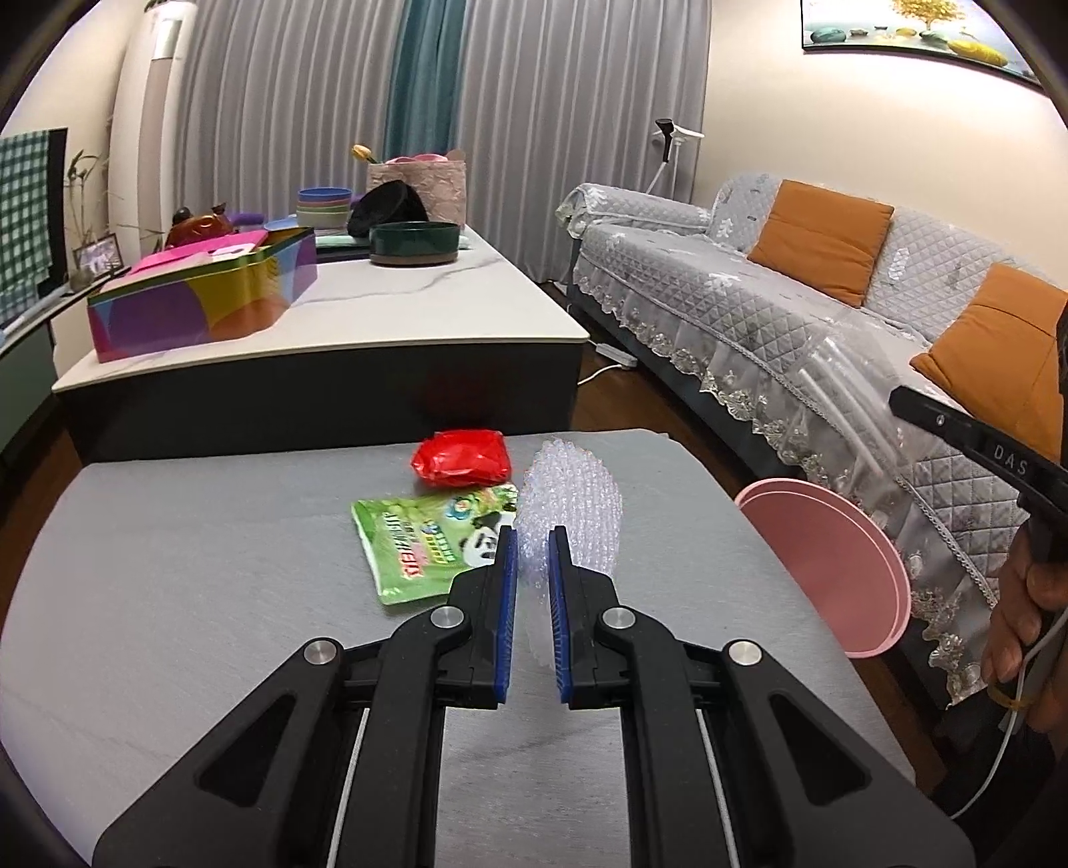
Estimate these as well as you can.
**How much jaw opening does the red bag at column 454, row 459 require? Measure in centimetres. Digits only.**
7.6

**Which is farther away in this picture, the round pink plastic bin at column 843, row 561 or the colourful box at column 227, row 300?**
round pink plastic bin

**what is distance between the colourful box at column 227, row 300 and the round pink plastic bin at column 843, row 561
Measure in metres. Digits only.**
0.740

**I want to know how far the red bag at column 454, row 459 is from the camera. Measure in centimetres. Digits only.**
30.6

